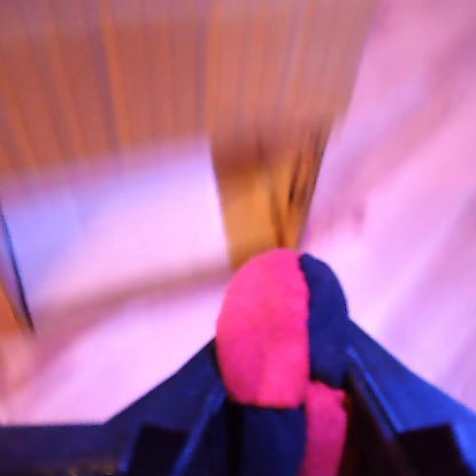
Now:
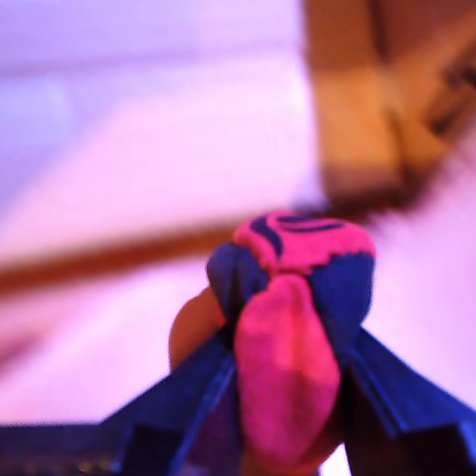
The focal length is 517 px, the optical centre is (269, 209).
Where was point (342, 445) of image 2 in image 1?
moved
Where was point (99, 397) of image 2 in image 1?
[101, 370]
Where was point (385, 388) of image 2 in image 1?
on the gripper
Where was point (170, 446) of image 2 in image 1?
on the gripper
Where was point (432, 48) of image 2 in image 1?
[281, 163]
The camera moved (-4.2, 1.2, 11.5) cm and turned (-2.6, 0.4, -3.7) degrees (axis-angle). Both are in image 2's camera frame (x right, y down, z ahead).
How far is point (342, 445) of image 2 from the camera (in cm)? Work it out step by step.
In image 1: it moved, so can't triangulate
Depth ≈ 9.7 cm
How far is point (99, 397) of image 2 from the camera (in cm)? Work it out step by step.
In image 1: (101, 370)
Lens distortion: small
With the camera's turn undone = (101, 370) rotated by (2.6, -0.4, 3.7) degrees = (90, 334)
Parallax in y = 334 - 397 = -63 px
Pixels from centre = 334 - 209 = 125 px
Depth = (focal length · move down - pixels from centre · move ahead) / parallax = (517 · 1.2 - 125 · 11.5) / (-63) = (620.4 - 1437.5) / (-63) = -817.1 / (-63) = 13.0 cm
